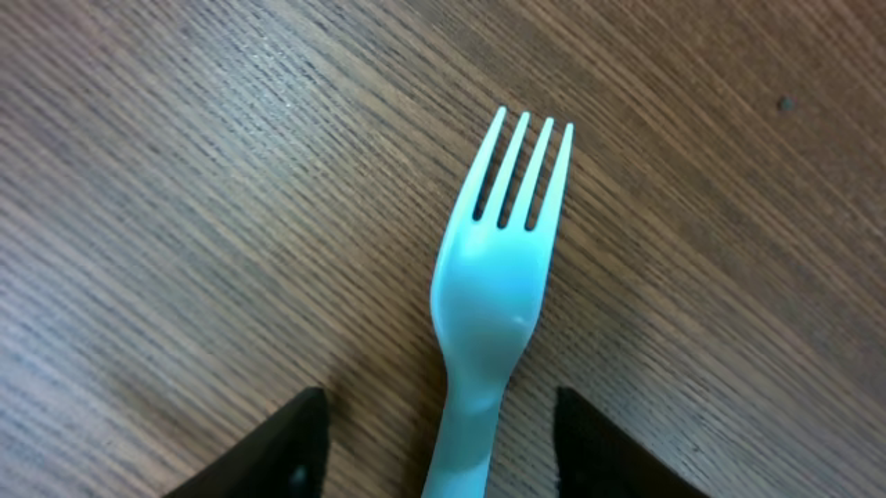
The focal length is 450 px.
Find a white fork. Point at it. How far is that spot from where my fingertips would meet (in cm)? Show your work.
Where the fingertips would meet: at (439, 409), depth: about 9.5 cm
White fork: at (493, 260), depth: about 10.3 cm
Ahead = object depth - fingertip depth = 10.3 - 9.5 = 0.8 cm
Right of the fingertips: about 1.2 cm
Down from the fingertips: about -3.1 cm
Total distance = sqrt(ahead^2 + right^2 + down^2) = sqrt(0.8^2 + 1.2^2 + (-3.1)^2) = 3.4 cm
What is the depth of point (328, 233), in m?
0.100
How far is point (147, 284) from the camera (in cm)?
9.6
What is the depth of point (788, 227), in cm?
11.3
